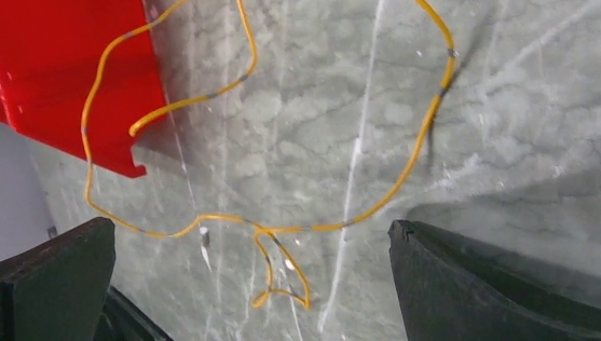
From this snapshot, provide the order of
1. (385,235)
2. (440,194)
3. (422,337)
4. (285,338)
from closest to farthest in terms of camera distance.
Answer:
(422,337), (440,194), (385,235), (285,338)

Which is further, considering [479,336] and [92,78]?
[92,78]

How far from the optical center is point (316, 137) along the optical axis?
0.171m

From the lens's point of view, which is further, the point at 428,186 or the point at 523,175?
the point at 428,186

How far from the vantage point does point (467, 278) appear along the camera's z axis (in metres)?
0.095

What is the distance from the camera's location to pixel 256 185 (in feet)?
0.699

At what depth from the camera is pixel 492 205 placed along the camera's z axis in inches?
5.01

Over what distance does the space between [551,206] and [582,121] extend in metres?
0.022

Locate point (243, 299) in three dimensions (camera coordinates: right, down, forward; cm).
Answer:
(-3.3, 7.2, 26.1)

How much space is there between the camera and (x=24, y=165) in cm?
68.3

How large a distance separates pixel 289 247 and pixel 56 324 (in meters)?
0.116

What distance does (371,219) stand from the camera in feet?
0.536

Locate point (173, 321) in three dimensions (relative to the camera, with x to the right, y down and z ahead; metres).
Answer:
(-0.105, 0.123, 0.376)

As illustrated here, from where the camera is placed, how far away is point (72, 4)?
21.2 cm

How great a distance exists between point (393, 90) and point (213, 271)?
0.602ft

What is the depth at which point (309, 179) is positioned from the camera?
182 millimetres

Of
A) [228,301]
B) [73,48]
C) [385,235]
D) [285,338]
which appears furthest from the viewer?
[228,301]

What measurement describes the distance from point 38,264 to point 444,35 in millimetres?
111

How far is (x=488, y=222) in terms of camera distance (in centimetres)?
13.0

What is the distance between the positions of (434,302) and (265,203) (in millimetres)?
113

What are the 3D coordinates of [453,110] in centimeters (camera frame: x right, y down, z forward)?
(4.0, -1.6, 12.7)

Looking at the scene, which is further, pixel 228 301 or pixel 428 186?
pixel 228 301
